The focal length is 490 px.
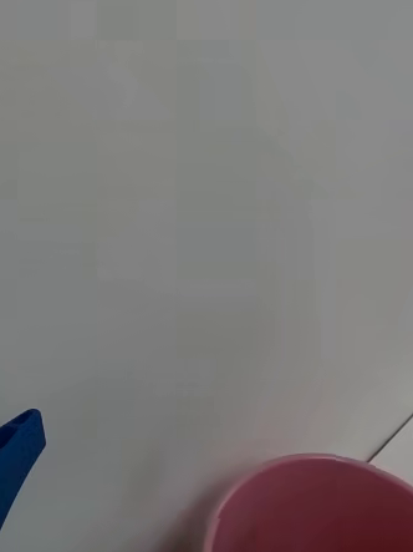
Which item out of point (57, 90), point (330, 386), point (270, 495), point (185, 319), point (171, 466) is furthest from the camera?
point (330, 386)

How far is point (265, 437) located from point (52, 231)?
0.24 m

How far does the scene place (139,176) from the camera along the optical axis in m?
0.17

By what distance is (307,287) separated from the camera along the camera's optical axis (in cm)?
28.9

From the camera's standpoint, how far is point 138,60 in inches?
6.08

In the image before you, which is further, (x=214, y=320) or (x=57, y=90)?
(x=214, y=320)

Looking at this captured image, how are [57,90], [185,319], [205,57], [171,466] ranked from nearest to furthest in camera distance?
[57,90], [205,57], [185,319], [171,466]

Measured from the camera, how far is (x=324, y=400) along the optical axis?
39.4 centimetres

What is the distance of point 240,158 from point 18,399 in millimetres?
125

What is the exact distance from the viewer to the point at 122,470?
0.23m

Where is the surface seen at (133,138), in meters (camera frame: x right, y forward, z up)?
(-0.024, 0.164, 0.045)

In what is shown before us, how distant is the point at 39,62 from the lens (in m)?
0.13

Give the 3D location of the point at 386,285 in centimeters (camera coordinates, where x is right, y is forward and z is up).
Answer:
(14.4, 38.3, -0.8)

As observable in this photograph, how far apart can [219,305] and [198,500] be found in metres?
0.14

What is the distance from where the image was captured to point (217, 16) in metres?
0.17

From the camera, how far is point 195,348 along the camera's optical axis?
235mm

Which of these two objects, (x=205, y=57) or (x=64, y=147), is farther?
(x=205, y=57)

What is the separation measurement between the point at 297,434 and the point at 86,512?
200mm

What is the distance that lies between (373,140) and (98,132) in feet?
0.59

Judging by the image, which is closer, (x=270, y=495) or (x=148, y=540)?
(x=148, y=540)

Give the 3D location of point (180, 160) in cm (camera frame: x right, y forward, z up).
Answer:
(-0.9, 18.1, 4.2)

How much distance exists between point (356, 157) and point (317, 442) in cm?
26.8

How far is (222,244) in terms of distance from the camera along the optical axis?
0.22 m
